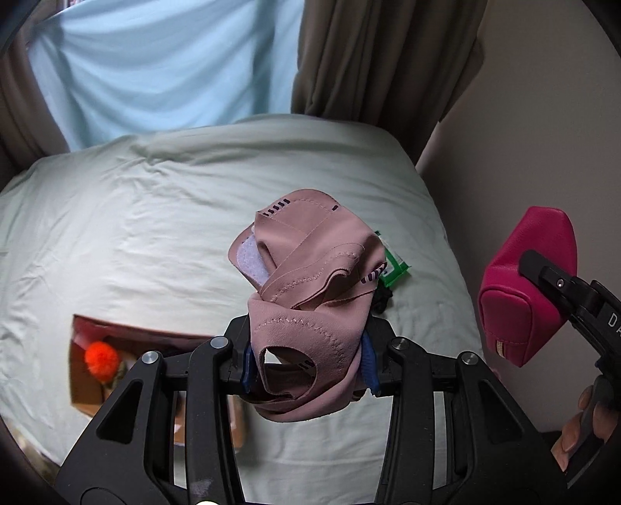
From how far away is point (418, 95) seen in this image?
0.688 m

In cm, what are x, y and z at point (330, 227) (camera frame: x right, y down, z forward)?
(0.9, -0.5, 10.5)

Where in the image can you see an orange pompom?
(102,357)

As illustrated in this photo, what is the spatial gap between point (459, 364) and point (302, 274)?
68mm

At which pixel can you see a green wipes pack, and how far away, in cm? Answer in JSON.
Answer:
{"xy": [394, 266], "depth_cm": 46.0}

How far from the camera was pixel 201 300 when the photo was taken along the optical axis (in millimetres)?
408

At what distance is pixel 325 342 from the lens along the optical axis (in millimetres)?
79

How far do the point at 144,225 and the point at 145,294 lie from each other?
0.171m

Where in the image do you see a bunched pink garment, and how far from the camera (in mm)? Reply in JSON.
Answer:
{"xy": [311, 295], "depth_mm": 87}

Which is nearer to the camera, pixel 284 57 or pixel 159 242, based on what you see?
pixel 159 242

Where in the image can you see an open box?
(117,369)

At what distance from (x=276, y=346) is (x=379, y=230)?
49.5cm

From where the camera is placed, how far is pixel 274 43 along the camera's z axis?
63.9 cm

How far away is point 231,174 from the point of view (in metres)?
0.570

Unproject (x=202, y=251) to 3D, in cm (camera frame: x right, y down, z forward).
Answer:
(-22.5, 2.7, 45.9)

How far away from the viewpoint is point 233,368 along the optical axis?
0.221ft

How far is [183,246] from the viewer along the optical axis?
0.457 metres

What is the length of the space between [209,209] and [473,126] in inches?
32.13

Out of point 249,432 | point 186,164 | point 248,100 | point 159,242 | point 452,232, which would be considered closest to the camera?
point 249,432

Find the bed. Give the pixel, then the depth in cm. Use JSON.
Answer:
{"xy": [155, 233], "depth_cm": 46.1}

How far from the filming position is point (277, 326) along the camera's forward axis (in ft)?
0.255

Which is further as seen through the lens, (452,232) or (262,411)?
(452,232)
